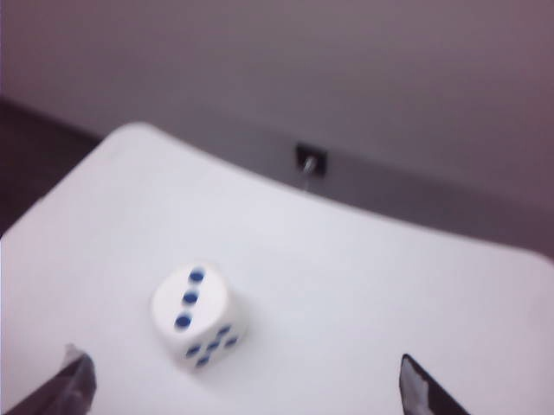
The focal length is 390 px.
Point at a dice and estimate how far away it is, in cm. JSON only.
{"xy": [199, 319], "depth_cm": 39.2}
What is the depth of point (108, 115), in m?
1.451
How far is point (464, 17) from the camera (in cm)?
62.8
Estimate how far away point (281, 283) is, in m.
0.503
